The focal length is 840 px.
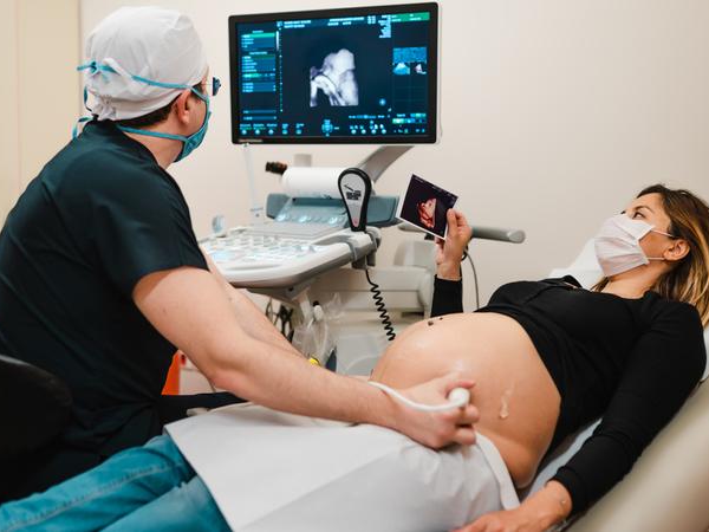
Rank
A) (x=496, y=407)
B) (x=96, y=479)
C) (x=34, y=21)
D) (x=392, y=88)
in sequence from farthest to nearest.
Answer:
(x=34, y=21), (x=392, y=88), (x=496, y=407), (x=96, y=479)

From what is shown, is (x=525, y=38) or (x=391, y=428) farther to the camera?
(x=525, y=38)

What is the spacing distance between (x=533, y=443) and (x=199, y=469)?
61 centimetres

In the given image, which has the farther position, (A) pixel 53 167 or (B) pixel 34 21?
(B) pixel 34 21

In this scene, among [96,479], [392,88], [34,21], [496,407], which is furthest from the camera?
[34,21]

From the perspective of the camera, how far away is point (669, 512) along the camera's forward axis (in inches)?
50.7

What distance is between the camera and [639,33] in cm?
257

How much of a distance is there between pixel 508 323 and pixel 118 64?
85 cm

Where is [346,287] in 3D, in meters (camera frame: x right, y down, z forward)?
(-0.02, 0.06, 2.41)

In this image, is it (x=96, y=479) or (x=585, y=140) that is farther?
(x=585, y=140)

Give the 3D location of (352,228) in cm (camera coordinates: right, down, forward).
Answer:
(-1, -10, 235)

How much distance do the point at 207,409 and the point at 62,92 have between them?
209 centimetres

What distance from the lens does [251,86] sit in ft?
8.19

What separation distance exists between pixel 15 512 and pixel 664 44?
223 centimetres

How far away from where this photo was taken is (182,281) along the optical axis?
1.20m

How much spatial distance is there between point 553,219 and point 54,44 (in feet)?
6.34

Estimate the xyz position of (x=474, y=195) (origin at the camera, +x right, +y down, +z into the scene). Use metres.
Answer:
(0.40, -0.23, 2.81)

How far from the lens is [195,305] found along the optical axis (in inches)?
46.8

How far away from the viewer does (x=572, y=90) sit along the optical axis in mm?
2648

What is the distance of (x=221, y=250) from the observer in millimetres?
2196

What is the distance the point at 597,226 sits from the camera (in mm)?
2672

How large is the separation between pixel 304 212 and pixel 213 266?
2.65 feet

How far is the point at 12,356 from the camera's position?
126 cm
